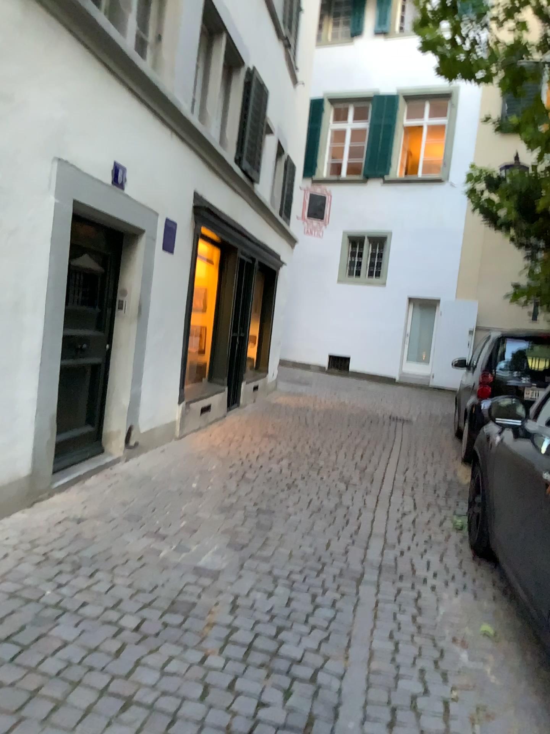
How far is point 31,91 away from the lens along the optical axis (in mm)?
3201

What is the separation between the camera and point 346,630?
268 centimetres

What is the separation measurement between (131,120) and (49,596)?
131 inches

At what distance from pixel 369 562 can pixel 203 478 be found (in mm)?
1704

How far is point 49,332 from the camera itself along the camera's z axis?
3559mm

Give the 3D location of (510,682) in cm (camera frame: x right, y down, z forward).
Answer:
(92, 126, 237)

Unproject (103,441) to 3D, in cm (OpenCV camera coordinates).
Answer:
(-139, 67, 497)

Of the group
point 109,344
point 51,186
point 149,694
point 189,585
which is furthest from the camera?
point 109,344

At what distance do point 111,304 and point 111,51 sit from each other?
5.85ft

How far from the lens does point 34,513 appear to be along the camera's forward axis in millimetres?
3588

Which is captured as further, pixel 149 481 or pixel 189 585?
pixel 149 481

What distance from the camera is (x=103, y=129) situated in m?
4.06

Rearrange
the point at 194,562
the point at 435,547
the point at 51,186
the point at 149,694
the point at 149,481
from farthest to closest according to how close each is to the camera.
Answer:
the point at 149,481 > the point at 435,547 > the point at 51,186 > the point at 194,562 > the point at 149,694

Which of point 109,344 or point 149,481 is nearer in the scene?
point 149,481

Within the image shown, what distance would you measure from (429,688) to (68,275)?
10.8 feet

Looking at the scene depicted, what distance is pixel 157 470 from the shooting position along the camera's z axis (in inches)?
191

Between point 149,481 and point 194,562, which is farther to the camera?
point 149,481

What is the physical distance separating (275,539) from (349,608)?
873 millimetres

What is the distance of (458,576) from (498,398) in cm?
105

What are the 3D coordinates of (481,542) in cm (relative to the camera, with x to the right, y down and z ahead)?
(112, 99, 330)

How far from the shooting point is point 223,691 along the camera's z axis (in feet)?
6.94

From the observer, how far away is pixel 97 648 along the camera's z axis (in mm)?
2275

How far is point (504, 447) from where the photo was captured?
3043 mm
